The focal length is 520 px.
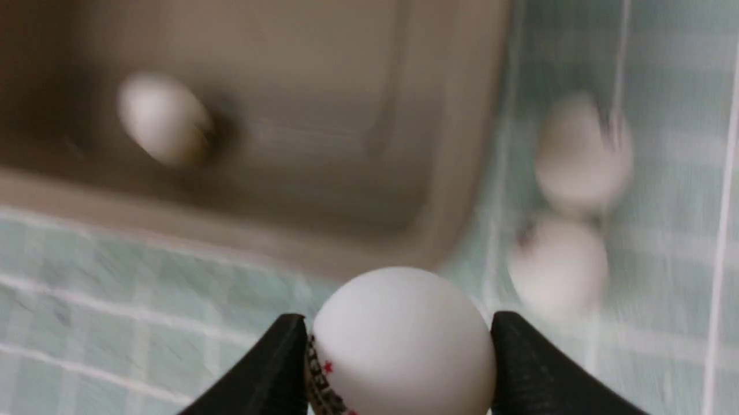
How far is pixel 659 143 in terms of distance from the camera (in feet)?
0.703

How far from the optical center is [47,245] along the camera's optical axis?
0.306 meters

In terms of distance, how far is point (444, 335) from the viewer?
3.70 inches

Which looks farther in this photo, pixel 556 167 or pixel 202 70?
pixel 202 70

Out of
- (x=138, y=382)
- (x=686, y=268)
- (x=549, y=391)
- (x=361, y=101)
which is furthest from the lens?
(x=138, y=382)

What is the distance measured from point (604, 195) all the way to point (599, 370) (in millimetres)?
73

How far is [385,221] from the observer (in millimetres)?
244

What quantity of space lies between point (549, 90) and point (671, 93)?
4.7cm

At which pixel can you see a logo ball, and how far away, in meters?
(405,340), 0.091 meters

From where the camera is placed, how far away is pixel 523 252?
23.0 centimetres

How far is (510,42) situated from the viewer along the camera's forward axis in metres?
0.234

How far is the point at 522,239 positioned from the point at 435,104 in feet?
0.236

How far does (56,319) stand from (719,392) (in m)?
0.336

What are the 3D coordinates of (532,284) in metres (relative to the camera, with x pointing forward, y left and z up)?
(0.228, -0.066, -0.029)

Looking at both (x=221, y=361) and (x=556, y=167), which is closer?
(x=556, y=167)

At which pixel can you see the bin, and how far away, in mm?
(324, 144), 255 mm

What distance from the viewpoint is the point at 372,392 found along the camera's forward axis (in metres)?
0.088

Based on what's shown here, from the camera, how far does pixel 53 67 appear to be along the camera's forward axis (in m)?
0.295

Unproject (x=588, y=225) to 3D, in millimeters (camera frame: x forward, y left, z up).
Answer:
(222, -88, -4)
